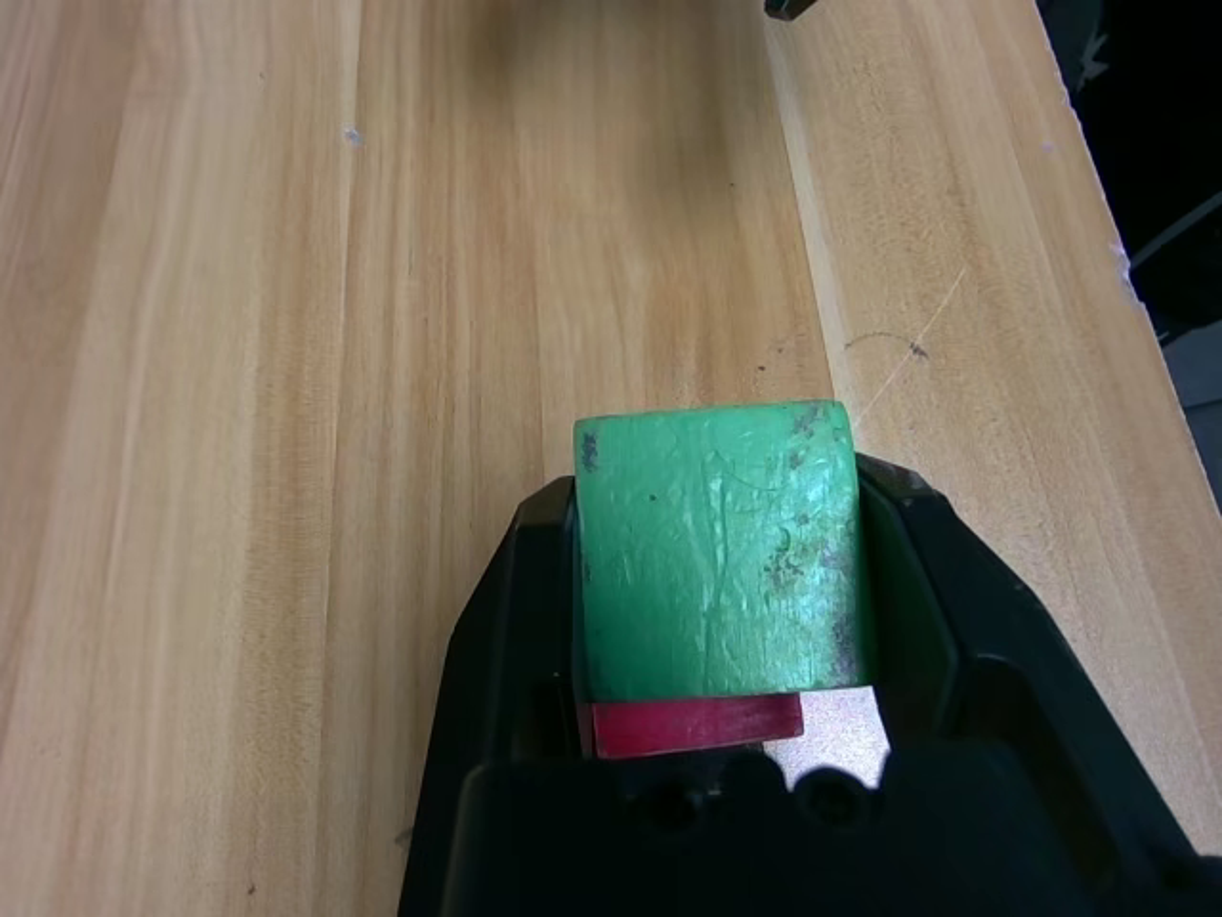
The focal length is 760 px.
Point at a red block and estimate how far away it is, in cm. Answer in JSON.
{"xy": [631, 730], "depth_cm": 11.8}
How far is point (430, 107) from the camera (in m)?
0.245
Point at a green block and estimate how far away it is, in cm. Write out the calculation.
Pixel: (718, 511)
Endpoints: (709, 408), (731, 694)
Size in pixels = √((731 - 709)² + (694 - 408)²) = 287 px
Actual size ≈ 4.0 cm
Depth = focal length · actual size / size in pixels = 760 · 4.0 / 287 = 10.6 cm
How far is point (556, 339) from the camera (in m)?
0.214
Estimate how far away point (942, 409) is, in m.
0.202
